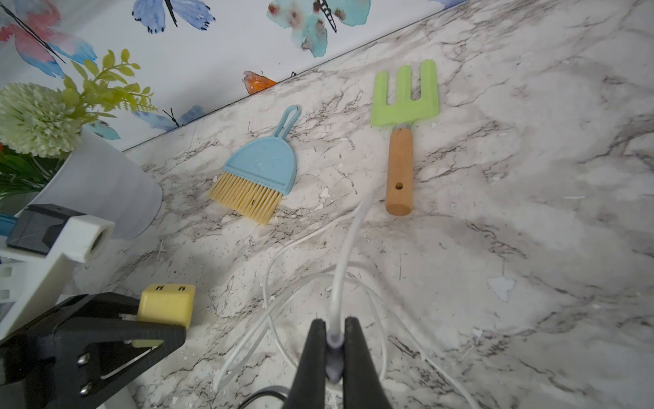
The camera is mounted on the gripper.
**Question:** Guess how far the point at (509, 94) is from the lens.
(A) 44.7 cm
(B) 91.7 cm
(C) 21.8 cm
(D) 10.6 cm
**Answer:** (C) 21.8 cm

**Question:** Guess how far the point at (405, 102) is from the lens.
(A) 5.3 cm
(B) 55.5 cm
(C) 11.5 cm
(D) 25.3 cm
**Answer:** (D) 25.3 cm

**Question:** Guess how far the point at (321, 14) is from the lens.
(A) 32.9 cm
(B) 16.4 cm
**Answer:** (A) 32.9 cm

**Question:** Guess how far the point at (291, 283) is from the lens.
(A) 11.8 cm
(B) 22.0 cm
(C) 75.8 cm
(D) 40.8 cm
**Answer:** (B) 22.0 cm

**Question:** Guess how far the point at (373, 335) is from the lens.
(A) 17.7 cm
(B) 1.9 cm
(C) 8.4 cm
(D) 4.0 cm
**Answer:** (A) 17.7 cm

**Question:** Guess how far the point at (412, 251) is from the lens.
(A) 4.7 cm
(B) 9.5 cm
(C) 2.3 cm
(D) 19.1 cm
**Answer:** (D) 19.1 cm

